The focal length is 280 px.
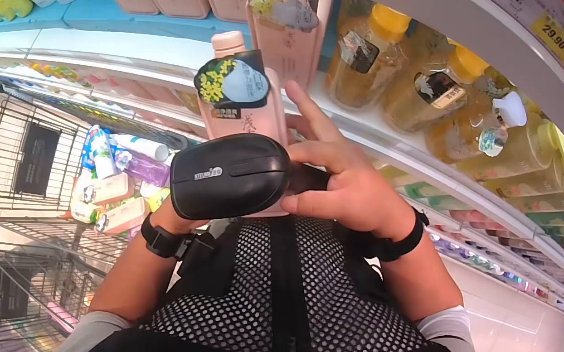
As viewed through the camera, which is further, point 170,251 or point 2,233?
point 2,233

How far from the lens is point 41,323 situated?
76.2 centimetres

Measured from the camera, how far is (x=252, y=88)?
0.245 meters

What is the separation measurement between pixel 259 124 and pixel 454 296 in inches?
12.68

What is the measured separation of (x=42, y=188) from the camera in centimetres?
72.7

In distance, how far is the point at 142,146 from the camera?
2.627ft

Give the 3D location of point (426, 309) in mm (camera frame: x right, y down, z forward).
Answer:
(185, 152, 278)

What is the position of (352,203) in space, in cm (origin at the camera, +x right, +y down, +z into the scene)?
(6.3, 2.3, 23.9)

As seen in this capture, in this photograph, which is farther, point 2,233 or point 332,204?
point 2,233

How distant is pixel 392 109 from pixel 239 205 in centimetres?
27.1

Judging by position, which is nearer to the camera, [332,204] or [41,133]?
[332,204]

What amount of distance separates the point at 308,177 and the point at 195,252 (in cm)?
18.1

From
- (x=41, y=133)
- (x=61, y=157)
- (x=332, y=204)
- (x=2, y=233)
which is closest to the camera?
(x=332, y=204)

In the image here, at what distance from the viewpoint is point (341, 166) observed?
0.817 ft

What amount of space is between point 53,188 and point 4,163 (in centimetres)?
23.8

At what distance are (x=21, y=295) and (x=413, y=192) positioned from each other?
138.9cm

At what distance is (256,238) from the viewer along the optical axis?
0.335m

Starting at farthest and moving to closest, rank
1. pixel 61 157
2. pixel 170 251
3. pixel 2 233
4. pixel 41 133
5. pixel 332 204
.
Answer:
1. pixel 2 233
2. pixel 61 157
3. pixel 41 133
4. pixel 170 251
5. pixel 332 204

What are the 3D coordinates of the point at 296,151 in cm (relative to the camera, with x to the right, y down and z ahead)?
(1.3, -2.2, 24.6)

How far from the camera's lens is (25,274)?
2.291ft

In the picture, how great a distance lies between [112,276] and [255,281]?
0.207m

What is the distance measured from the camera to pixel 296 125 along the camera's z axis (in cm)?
31.5

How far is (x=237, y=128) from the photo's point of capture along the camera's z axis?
0.270 metres
